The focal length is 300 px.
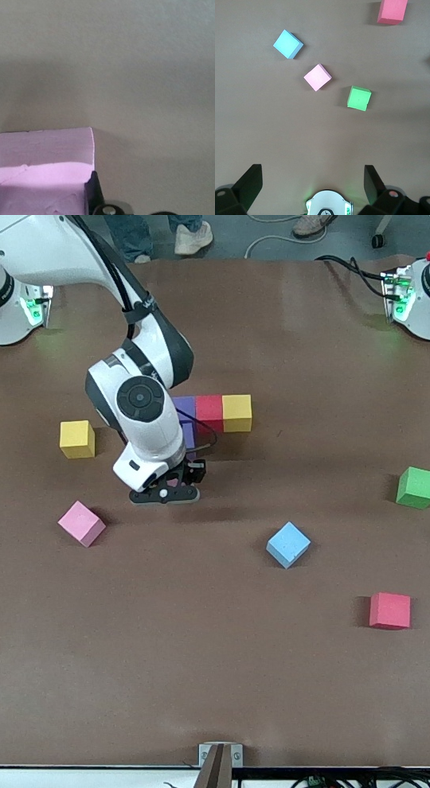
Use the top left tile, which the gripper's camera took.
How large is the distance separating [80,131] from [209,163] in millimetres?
90

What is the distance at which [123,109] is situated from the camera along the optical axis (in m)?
0.198

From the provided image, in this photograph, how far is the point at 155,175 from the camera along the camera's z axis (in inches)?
8.32

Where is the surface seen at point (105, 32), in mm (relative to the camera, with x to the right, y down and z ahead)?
(-1, -48, 185)

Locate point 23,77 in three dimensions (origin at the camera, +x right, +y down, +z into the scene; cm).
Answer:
(-5.4, -1.9, 18.4)

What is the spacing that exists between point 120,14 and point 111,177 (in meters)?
0.108

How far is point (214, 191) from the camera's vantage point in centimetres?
21.9

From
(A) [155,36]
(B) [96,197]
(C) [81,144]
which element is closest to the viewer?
(B) [96,197]

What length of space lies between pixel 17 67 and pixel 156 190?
126 mm

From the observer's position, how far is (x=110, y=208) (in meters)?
0.123

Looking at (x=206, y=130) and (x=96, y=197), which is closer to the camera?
(x=96, y=197)

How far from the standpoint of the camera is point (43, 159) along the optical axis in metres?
0.148

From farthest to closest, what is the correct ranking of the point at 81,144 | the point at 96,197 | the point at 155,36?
the point at 155,36 > the point at 81,144 > the point at 96,197

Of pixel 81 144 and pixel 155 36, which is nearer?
pixel 81 144

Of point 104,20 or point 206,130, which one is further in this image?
point 206,130

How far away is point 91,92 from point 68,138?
3.4 centimetres

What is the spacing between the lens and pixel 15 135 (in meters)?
0.182

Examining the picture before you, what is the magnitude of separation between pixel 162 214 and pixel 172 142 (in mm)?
93

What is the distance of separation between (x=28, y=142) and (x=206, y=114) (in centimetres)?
11.7

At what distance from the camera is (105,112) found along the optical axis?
0.645 feet

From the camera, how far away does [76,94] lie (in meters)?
0.191

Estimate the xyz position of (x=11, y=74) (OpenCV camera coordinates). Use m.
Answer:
(-0.062, -0.021, 0.183)

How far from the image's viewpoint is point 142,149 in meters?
0.206
